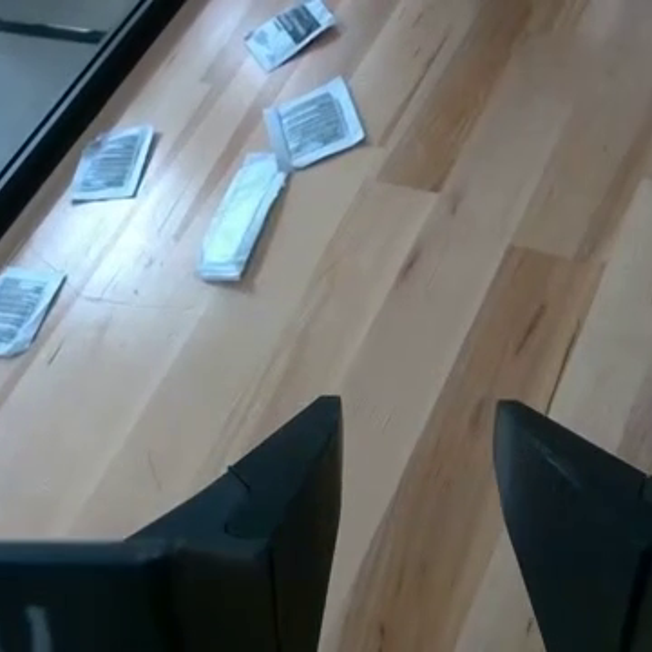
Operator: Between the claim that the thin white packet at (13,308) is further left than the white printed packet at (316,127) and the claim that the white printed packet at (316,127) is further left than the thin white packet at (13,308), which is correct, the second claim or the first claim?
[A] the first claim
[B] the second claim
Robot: A
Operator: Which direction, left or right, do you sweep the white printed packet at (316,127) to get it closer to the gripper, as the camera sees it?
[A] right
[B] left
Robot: A
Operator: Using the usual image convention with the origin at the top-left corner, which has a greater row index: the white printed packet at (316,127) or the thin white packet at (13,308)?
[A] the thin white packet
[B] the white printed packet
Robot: A
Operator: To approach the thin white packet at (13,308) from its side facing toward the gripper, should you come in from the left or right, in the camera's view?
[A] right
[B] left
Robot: A
